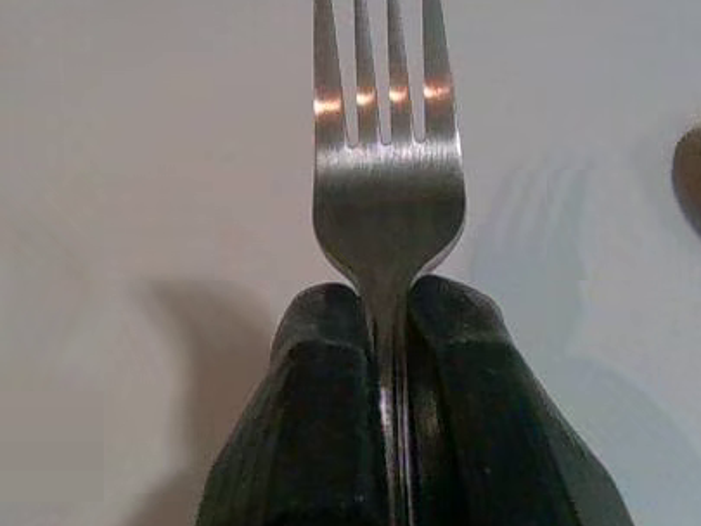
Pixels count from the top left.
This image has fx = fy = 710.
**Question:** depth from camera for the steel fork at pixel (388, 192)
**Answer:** 11 cm

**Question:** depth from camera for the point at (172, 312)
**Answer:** 15 cm

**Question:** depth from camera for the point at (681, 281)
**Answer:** 16 cm

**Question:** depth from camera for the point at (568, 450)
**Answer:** 7 cm

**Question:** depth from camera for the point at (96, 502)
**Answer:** 13 cm

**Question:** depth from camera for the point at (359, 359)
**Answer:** 8 cm

